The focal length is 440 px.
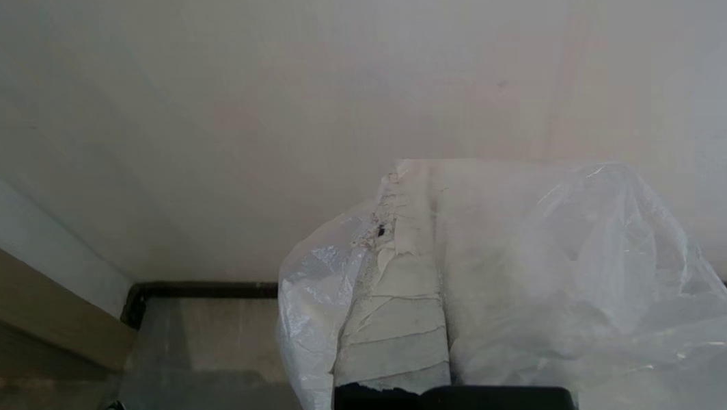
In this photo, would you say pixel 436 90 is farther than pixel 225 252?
No

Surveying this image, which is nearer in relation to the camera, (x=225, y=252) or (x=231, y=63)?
(x=231, y=63)

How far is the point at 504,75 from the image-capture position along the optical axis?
1.271 feet

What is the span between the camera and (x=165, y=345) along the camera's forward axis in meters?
0.78

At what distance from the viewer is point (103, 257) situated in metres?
0.73

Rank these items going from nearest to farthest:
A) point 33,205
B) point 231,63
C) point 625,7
point 625,7, point 231,63, point 33,205

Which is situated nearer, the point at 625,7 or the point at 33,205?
the point at 625,7

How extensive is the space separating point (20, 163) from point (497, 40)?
554 mm

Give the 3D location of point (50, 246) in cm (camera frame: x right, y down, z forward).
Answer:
(-43.4, 5.8, 63.7)

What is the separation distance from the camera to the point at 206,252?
69.9 centimetres

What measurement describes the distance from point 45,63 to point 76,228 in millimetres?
321

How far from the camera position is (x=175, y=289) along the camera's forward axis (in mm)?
813

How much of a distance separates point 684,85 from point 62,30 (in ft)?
1.79

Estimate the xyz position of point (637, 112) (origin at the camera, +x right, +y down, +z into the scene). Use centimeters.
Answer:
(26.6, -9.0, 41.2)

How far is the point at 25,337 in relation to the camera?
0.60 meters

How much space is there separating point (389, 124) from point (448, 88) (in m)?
0.07

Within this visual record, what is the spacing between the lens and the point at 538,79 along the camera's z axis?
0.39 metres

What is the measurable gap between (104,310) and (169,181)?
332 millimetres

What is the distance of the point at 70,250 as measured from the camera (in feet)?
2.20

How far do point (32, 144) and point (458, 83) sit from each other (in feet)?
1.54

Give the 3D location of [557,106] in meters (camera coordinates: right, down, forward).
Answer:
(0.185, -0.094, 0.411)

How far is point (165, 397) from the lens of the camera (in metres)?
0.73

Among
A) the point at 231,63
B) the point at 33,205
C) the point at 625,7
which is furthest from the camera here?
the point at 33,205
